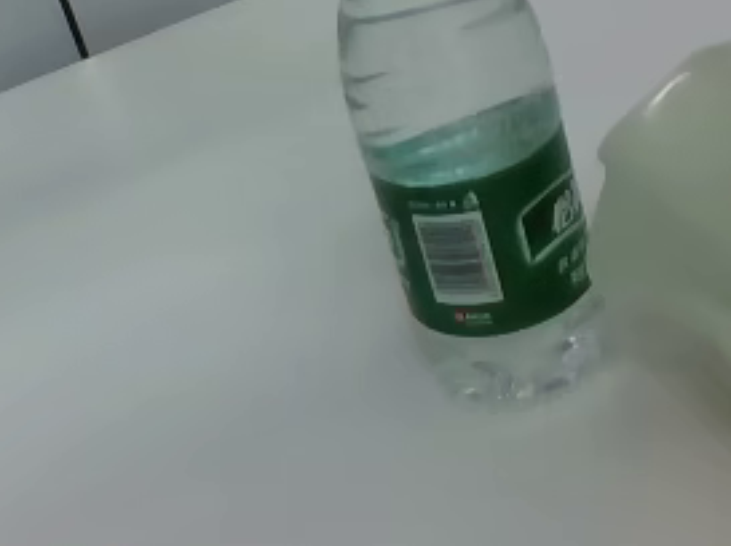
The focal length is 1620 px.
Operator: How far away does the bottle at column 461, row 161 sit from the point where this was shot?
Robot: Around 460 mm
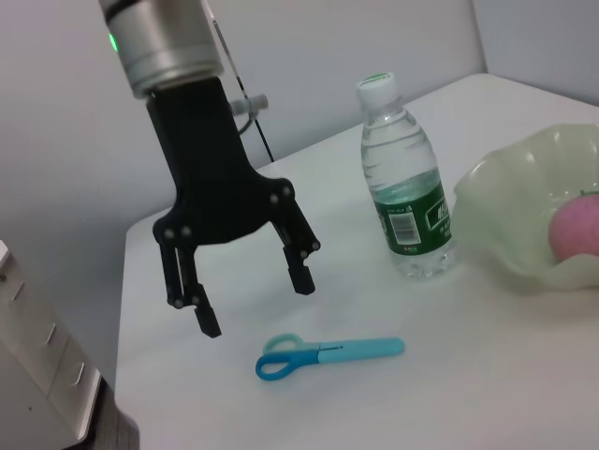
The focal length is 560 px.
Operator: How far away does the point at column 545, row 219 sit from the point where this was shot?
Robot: Around 509 mm
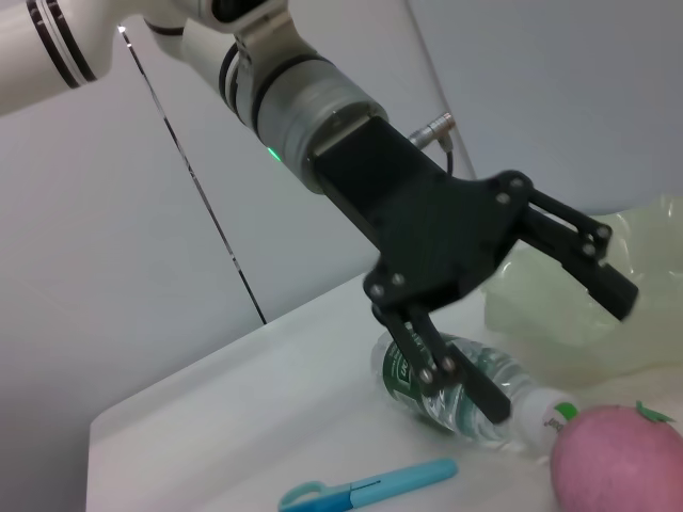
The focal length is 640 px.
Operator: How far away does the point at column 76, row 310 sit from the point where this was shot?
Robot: Around 775 mm
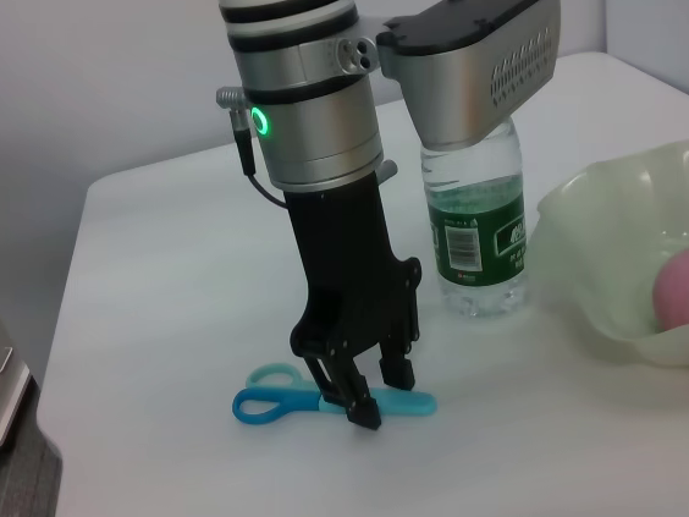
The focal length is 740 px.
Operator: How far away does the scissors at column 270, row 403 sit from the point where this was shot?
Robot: Around 453 mm
